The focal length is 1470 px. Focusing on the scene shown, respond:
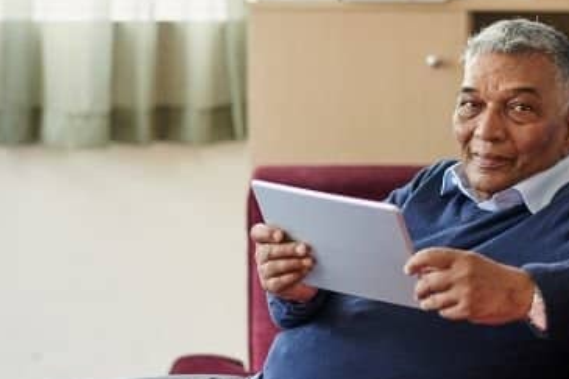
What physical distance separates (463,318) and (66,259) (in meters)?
1.94

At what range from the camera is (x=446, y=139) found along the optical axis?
120 inches

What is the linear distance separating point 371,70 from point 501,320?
54.9 inches

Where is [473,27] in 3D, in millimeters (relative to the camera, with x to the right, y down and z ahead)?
(402, -345, 3125)

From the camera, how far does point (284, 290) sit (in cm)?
198

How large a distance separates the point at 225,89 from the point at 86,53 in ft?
1.06

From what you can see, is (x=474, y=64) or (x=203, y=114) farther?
(x=203, y=114)

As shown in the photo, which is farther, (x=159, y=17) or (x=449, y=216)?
(x=159, y=17)

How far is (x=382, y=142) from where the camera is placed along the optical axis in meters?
3.05

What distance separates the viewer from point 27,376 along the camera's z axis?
11.6 ft

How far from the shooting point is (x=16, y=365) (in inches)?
140

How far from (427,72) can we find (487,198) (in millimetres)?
975

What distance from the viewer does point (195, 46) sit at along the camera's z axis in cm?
332

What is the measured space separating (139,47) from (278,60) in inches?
16.5

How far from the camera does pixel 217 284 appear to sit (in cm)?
350

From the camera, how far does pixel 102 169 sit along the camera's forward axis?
3437 mm

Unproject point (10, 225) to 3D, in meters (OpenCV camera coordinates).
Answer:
(-0.65, 0.08, 3.47)

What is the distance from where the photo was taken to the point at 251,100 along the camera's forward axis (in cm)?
305

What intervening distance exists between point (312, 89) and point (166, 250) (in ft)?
2.16

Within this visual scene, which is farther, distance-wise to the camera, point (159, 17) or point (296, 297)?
point (159, 17)

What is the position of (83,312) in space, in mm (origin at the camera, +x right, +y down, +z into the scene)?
(-480, 294, 3515)
